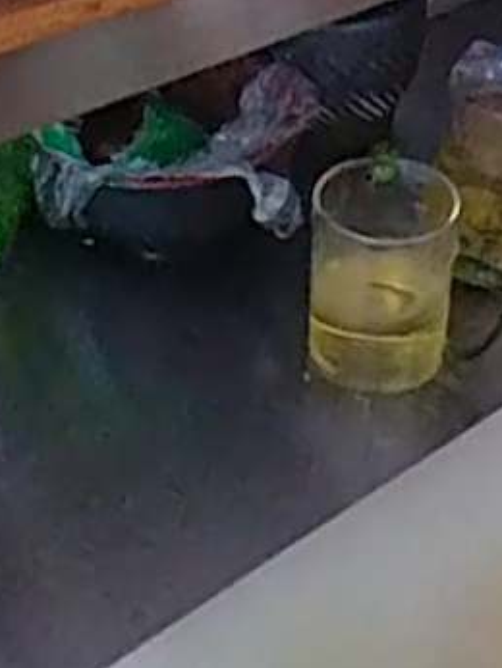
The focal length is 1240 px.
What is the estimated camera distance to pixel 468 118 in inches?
29.12

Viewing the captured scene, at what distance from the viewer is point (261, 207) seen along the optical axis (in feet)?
2.42

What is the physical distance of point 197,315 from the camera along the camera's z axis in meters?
0.81

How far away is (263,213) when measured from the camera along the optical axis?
29.13 inches

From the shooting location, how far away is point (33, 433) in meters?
0.80

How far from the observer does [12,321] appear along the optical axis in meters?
0.79

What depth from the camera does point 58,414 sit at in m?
0.81

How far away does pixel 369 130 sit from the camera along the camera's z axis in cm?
84.3

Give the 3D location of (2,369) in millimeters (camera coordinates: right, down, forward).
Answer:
(-155, 21, 793)

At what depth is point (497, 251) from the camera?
0.77 metres

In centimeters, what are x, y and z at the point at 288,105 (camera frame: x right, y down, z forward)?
(2.3, -14.3, 76.6)
